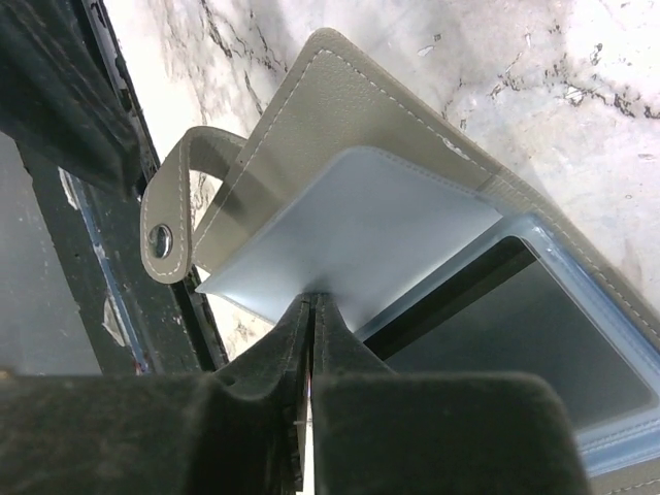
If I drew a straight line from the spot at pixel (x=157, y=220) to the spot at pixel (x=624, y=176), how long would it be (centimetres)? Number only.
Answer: 12.7
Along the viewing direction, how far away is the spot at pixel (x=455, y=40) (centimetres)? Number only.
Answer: 11.9
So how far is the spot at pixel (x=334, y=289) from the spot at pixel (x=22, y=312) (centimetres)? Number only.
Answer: 38.5
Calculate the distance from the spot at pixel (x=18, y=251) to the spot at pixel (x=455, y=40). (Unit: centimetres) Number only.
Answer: 39.2
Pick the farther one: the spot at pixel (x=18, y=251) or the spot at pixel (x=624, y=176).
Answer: spot at pixel (x=18, y=251)
